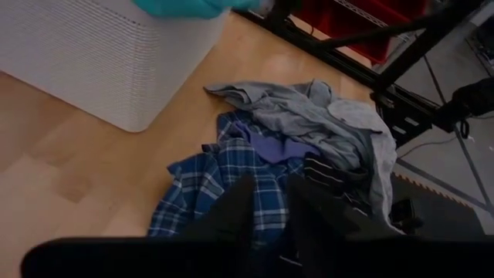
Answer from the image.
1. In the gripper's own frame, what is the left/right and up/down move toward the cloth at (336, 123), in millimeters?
right 136 millimeters, down 60 millimeters
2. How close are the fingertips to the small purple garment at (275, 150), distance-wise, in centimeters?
approx. 28.3 centimeters
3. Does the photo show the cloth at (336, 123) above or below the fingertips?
above
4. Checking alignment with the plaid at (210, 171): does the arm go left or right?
left
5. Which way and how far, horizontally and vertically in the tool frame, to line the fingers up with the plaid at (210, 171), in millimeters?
left 60 millimeters, down 88 millimeters
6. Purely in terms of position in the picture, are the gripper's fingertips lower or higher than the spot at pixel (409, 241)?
higher
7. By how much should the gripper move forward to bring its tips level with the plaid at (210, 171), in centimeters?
approx. 18.9 centimeters
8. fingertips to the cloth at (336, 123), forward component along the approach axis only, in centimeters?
approx. 30.8 centimeters
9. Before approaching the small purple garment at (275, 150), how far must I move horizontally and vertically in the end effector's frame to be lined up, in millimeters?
right 30 millimeters, down 92 millimeters
